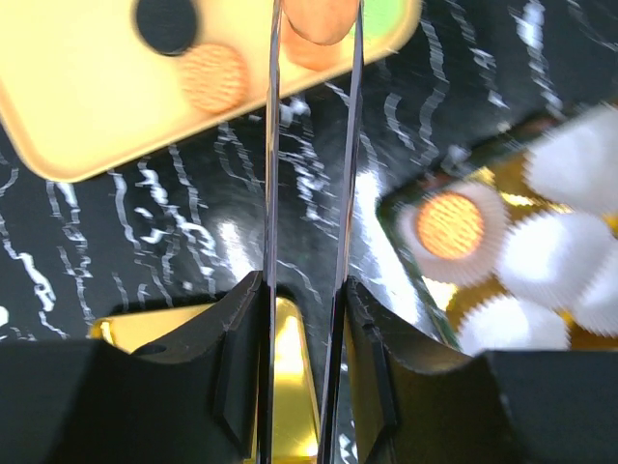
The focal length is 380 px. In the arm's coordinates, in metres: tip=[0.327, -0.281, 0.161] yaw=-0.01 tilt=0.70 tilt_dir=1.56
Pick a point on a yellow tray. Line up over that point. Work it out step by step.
Yellow tray: at (91, 101)
Spot straight below the gripper: (308, 229)
Gap right in the picture ≈ -0.163 m
Gap up in the picture ≈ 0.096 m
Picture right, in the arm's axes = (cos(yaw), sin(yaw)) = (cos(-0.01), sin(-0.01)) = (1.000, -0.010)
Picture up, in the arm's axes = (-sin(yaw), cos(yaw)) = (0.010, 1.000)
Move = gap right × picture right + gap up × picture up = -0.163 × (1.000, -0.010) + 0.096 × (0.010, 1.000) = (-0.162, 0.098) m
Goal = tip + move = (0.327, -0.281) + (-0.162, 0.098) = (0.165, -0.183) m
Length of the move = √((-0.162)² + 0.098²) = 0.189 m
Lined up already (within 0.02 m)? 0.189 ≥ 0.02, so no
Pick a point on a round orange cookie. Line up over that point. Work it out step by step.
Round orange cookie: at (449, 221)
Spot straight below the gripper: (308, 229)
Gap right in the picture ≈ 0.103 m
Gap up in the picture ≈ 0.009 m
Picture right, in the arm's axes = (cos(yaw), sin(yaw)) = (cos(-0.01), sin(-0.01)) = (1.000, -0.010)
Picture up, in the arm's axes = (-sin(yaw), cos(yaw)) = (0.010, 1.000)
Move = gap right × picture right + gap up × picture up = 0.103 × (1.000, -0.010) + 0.009 × (0.010, 1.000) = (0.103, 0.008) m
Goal = tip + move = (0.327, -0.281) + (0.103, 0.008) = (0.430, -0.273) m
Length of the move = √(0.103² + 0.008²) = 0.103 m
Lined up already (within 0.02 m)? 0.103 ≥ 0.02, so no
